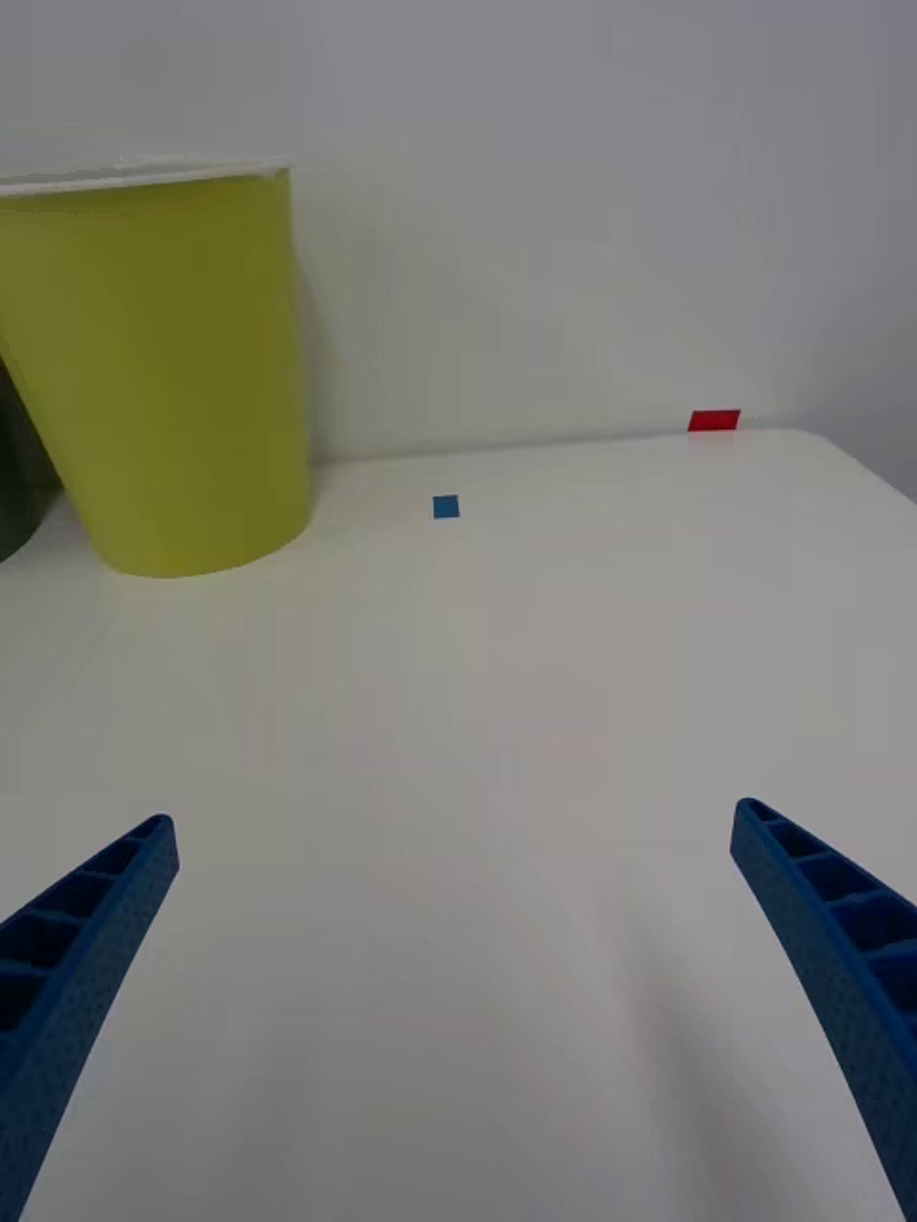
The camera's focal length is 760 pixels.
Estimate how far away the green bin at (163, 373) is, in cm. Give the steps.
Actual span ≈ 23.5 cm
Opposite edges: (139, 180), (168, 578)
Apparent span = √((168 − 139)² + (578 − 180)²) = 399 px
Depth = focal length × actual span / apparent span = 760 × 23.5 / 399 = 44.8 cm
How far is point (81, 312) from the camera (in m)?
0.387
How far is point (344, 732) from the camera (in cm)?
36.3
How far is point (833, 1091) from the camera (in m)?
0.219
